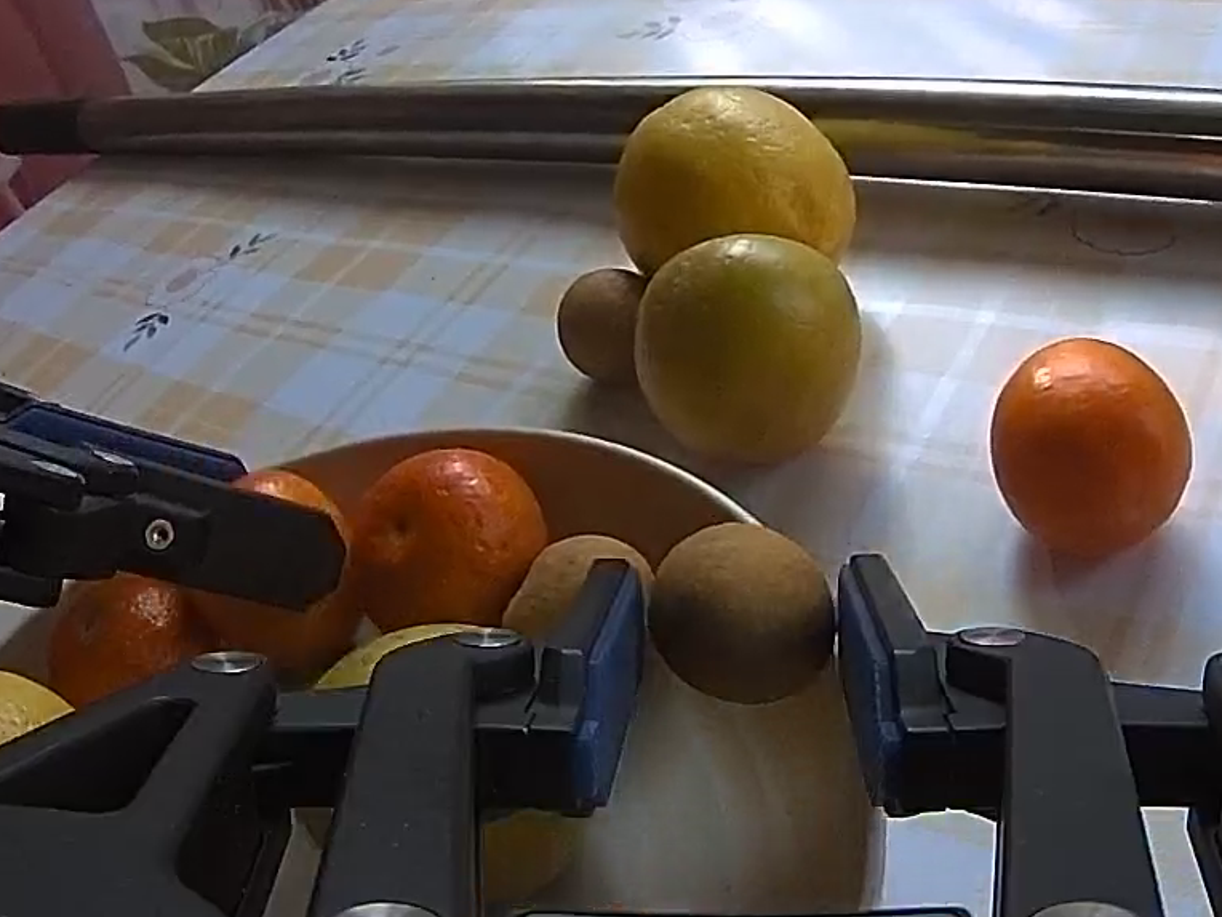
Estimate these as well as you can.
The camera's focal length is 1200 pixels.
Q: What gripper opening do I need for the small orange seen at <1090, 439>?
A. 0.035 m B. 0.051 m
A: A
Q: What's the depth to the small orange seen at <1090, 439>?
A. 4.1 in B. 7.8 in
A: B
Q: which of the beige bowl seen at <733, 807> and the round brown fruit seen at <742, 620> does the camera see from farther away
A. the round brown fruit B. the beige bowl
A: B
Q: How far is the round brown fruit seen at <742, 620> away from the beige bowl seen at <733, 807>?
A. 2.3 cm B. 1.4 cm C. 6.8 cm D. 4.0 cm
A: C
